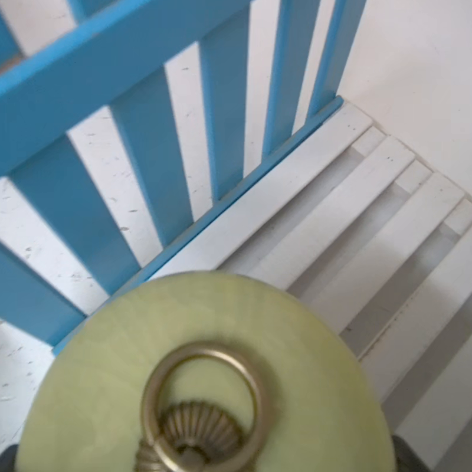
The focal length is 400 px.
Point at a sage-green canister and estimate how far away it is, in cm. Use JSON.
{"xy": [204, 369], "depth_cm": 7.5}
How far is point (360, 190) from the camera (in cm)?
22.0
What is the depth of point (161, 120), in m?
0.136
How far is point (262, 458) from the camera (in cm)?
7.1
